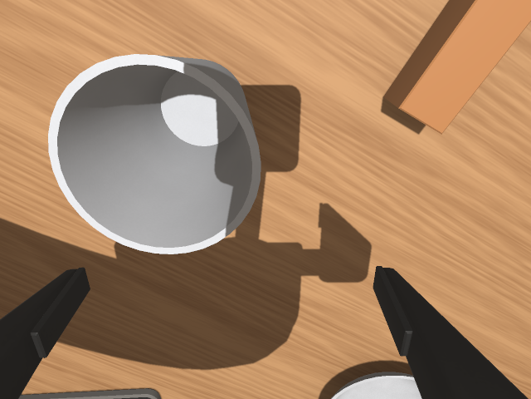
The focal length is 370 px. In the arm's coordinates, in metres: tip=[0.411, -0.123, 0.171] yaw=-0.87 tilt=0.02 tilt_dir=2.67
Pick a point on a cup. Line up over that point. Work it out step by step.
Cup: pixel (156, 151)
Where the gripper would land: (250, 153)
Offset right in the image: about -0.047 m
Offset up in the image: about 0.011 m
Image right, in the arm's axes = (cos(yaw), sin(yaw)) = (cos(-0.87), sin(-0.87)) = (0.645, -0.764)
Image up, in the arm's axes = (-sin(yaw), cos(yaw)) = (0.764, 0.645)
Move = offset right * image right + offset up * image up = -0.047 * (0.645, -0.764) + 0.011 * (0.764, 0.645) = (-0.022, 0.043) m
Goal = tip + move = (0.411, -0.123) + (-0.022, 0.043) = (0.389, -0.080) m
Distance to move = sqrt((-0.022)^2 + 0.043^2) = 0.048 m
Already lined up (within 0.02 m)? 0.048 >= 0.02, so no
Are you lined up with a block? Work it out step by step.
Block: pixel (456, 58)
Where the gripper would land: (250, 153)
Offset right in the image: about 0.097 m
Offset up in the image: about 0.057 m
Image right, in the arm's axes = (cos(yaw), sin(yaw)) = (cos(-0.87), sin(-0.87)) = (0.645, -0.764)
Image up, in the arm's axes = (-sin(yaw), cos(yaw)) = (0.764, 0.645)
Move = offset right * image right + offset up * image up = 0.097 * (0.645, -0.764) + 0.057 * (0.764, 0.645) = (0.106, -0.037) m
Goal = tip + move = (0.411, -0.123) + (0.106, -0.037) = (0.517, -0.160) m
Distance to move = sqrt(0.106^2 + (-0.037)^2) = 0.112 m
Lined up (within 0.02 m)? 0.112 >= 0.02, so no
